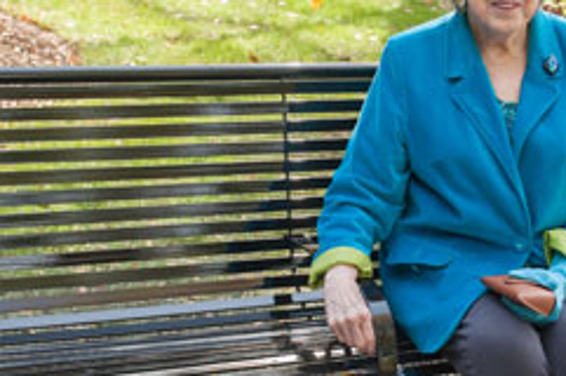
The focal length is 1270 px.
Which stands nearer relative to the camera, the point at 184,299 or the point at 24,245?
the point at 24,245

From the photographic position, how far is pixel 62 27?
949 centimetres

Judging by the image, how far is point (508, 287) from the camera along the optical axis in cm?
308

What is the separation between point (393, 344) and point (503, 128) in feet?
2.20

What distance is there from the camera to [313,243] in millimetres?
3856

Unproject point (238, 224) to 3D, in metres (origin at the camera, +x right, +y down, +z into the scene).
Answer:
(-0.13, 0.11, 3.76)

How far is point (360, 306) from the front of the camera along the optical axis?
311 cm

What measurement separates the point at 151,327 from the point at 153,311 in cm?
16

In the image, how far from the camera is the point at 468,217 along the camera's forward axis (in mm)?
3288

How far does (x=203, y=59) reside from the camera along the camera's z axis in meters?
8.64

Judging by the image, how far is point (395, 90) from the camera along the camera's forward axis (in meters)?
3.39

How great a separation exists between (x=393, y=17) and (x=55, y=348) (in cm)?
741

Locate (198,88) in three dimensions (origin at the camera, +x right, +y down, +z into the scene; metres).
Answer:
(-0.25, -0.29, 3.78)

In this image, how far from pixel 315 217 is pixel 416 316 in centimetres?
71

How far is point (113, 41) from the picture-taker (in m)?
9.13

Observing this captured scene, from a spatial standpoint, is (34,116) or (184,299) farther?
(184,299)

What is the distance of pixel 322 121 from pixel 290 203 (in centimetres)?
28

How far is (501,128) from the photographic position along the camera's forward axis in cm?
330

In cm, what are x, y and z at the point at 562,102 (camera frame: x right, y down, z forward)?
(74, -23, 335)

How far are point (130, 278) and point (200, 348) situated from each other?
38cm
